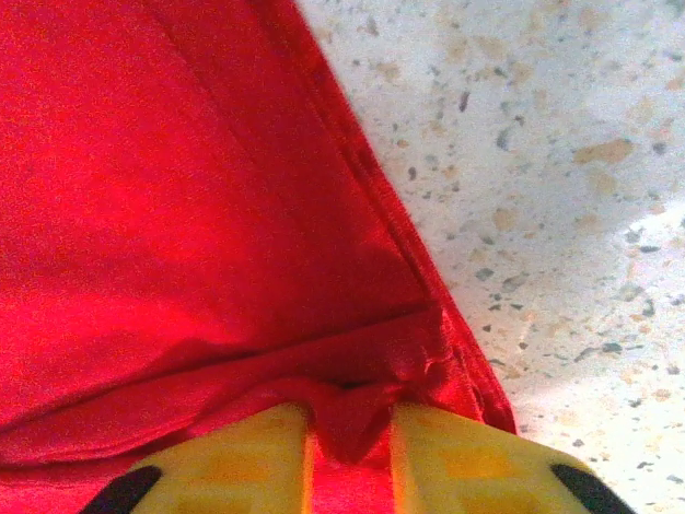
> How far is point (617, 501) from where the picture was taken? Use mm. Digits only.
55
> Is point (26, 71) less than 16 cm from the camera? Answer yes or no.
Yes
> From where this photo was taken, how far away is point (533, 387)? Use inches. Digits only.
3.5
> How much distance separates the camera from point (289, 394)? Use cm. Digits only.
9.0
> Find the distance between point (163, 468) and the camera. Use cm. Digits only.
6.4
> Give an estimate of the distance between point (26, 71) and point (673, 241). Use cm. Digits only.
11.0
